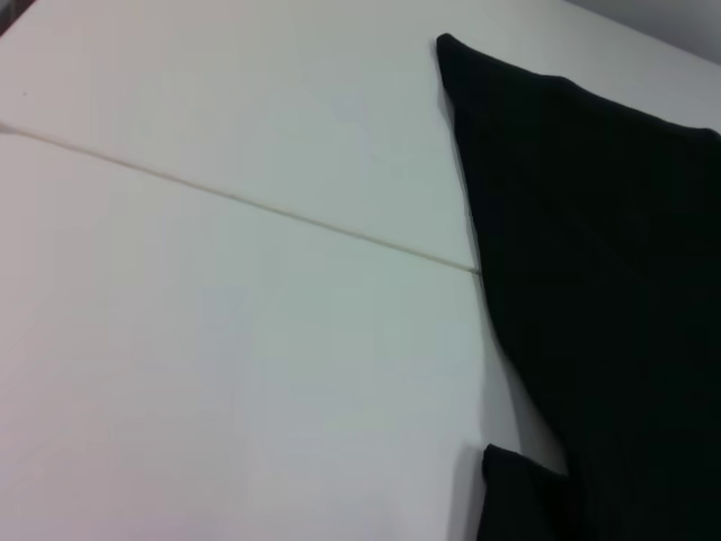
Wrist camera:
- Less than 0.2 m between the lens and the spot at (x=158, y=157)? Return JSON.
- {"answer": false}
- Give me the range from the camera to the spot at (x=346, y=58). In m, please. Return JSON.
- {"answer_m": 0.49}
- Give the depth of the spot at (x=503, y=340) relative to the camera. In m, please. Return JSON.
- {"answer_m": 0.32}
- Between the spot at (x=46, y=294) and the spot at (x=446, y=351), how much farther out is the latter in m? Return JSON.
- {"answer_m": 0.06}
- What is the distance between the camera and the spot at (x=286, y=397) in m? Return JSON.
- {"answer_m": 0.26}
